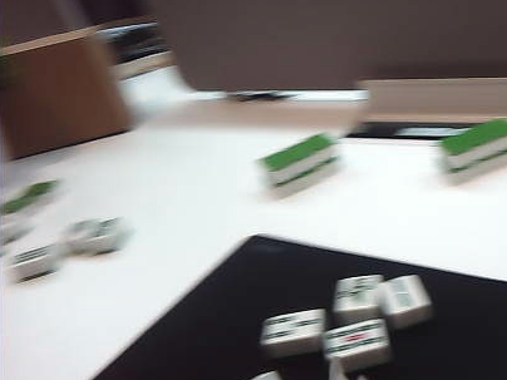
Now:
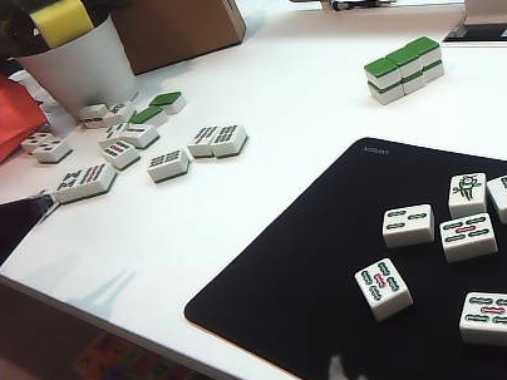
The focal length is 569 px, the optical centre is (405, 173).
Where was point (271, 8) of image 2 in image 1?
[167, 96]
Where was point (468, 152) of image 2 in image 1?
[363, 251]
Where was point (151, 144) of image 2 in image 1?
[18, 238]
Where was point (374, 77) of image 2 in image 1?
[270, 171]
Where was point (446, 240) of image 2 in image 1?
[334, 349]
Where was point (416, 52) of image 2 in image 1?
[313, 147]
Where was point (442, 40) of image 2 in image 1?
[341, 136]
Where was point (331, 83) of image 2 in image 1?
[225, 176]
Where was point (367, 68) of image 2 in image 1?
[262, 161]
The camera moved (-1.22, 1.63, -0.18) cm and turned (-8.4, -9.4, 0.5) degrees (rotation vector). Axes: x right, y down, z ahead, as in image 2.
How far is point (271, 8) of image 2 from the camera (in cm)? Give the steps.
Same point in image 1: (167, 96)
Lens distortion: small
Without the rotation = (167, 96) rotated by (8.4, 9.4, -0.5) degrees = (264, 17)
Disparity in y = 17 - 8 = 9 px, too small to triangulate
Estimated depth ≈ 119.8 cm
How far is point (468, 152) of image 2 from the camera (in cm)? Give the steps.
Same point in image 1: (363, 251)
Lens distortion: small
Without the rotation = (363, 251) rotated by (8.4, 9.4, -0.5) degrees = (457, 167)
Disparity in y = 167 - 152 = 15 px
Pixels from centre = 167 - 173 = -6 px
Depth = (focal length · move down - pixels from centre · move ahead) / disparity = (569 · 1.63 - (-6) · (-0.18)) / 15 = (927.47 - 1.08) / 15 = 926.39 / 15 = 61.8 cm
